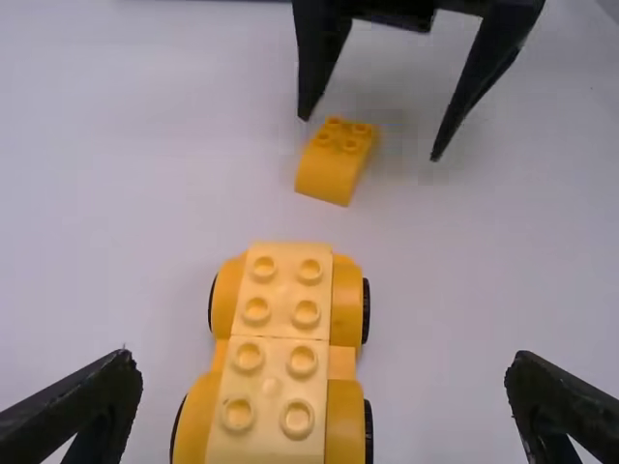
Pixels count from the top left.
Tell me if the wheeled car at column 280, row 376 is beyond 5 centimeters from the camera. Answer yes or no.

yes

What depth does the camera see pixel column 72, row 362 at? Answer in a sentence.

Looking through the camera, pixel column 72, row 362 is about 15.3 centimeters away.

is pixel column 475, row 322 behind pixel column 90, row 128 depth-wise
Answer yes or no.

no

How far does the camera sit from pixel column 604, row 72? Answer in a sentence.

Seen from the camera, pixel column 604, row 72 lies at a depth of 30.4 centimeters.

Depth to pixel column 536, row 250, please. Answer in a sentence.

The range from the camera to pixel column 536, row 250 is 19.1 centimeters.

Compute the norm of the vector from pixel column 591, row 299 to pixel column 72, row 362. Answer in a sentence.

As the crow flies, pixel column 591, row 299 to pixel column 72, row 362 is 23.0 centimeters.

